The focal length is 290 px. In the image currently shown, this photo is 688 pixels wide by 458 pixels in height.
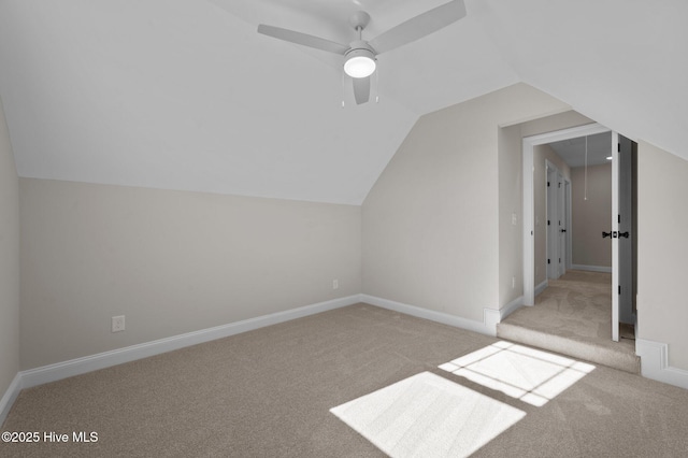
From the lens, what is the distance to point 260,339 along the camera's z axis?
300 cm

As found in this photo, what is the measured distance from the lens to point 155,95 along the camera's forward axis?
2.13 m

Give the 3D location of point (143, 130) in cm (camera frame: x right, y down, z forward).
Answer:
(-156, -76, 229)

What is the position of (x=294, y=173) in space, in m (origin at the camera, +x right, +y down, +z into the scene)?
(-0.58, -0.64, 3.39)

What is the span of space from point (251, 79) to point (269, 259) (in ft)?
6.28

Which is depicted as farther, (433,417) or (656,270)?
(656,270)

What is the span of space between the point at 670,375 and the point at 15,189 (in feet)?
15.6

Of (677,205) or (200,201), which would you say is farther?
(200,201)

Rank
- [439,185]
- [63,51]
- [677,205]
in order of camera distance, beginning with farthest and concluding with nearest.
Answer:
[439,185], [677,205], [63,51]

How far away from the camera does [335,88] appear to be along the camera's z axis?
2.75 m

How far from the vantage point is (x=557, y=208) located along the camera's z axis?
5559 millimetres

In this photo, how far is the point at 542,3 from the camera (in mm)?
1245

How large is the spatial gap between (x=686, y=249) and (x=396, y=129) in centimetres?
274

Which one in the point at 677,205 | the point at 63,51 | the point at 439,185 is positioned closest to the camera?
the point at 63,51

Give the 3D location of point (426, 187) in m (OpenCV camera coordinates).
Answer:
(1.02, -0.51, 3.65)

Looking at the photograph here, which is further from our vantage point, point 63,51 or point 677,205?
point 677,205

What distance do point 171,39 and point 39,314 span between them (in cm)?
217

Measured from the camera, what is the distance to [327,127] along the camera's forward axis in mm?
3107

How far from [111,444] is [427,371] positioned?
203 centimetres

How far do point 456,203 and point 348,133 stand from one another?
146 cm

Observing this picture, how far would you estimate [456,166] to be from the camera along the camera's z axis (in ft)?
11.0

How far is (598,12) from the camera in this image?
3.53ft

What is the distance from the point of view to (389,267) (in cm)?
410
